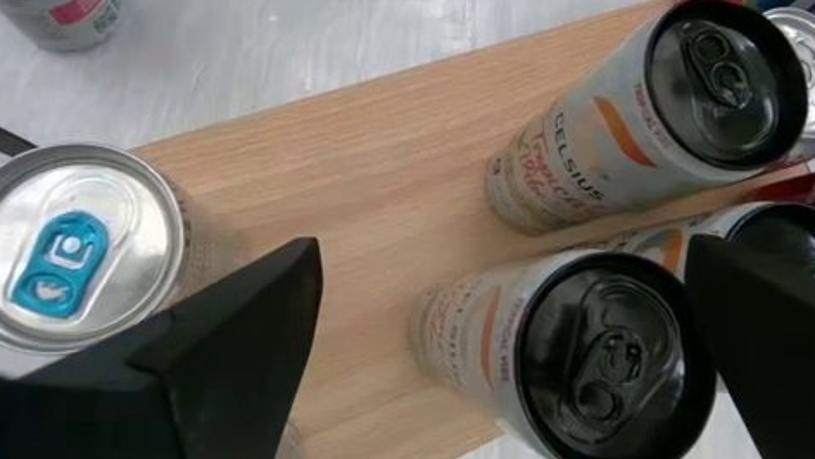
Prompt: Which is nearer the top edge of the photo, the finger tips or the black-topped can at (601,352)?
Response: the finger tips

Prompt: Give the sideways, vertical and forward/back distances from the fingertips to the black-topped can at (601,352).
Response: right: 29 millimetres / down: 36 millimetres / forward: 23 millimetres

